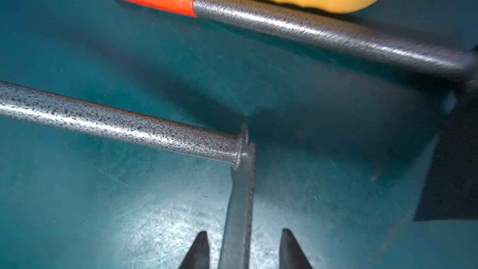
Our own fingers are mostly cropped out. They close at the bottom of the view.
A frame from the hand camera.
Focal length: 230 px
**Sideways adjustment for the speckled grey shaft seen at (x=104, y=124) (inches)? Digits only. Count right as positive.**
-3.7

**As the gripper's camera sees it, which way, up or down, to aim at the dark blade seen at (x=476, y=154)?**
up

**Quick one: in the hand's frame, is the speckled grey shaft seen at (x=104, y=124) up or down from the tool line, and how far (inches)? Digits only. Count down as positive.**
-0.8

